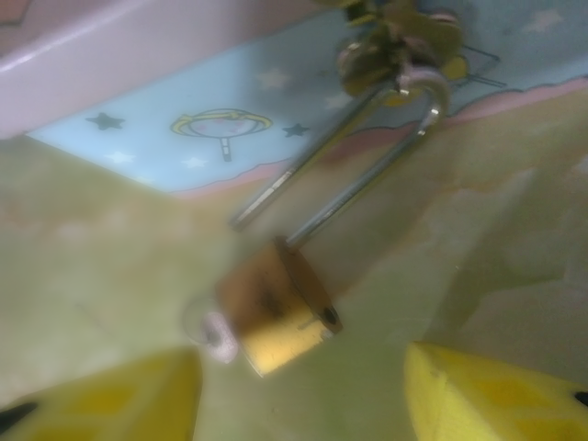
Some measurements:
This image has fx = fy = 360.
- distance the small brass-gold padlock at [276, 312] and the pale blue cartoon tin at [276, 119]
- I'd say 48mm.
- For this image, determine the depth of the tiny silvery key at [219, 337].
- Close to 110mm.
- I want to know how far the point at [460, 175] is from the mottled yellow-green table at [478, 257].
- Approximately 23mm.
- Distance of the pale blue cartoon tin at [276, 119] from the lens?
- Close to 85mm.
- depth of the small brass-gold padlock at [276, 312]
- It's roughly 92mm from the lens.
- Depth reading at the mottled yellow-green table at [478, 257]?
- It's about 94mm away.
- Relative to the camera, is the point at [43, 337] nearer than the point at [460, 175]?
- no
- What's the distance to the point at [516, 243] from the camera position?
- About 92mm.
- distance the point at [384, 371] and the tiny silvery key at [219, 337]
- My estimate is 50mm.
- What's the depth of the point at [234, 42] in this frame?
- 59mm, roughly.
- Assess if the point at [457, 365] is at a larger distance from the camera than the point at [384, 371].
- no
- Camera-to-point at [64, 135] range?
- Around 77mm.
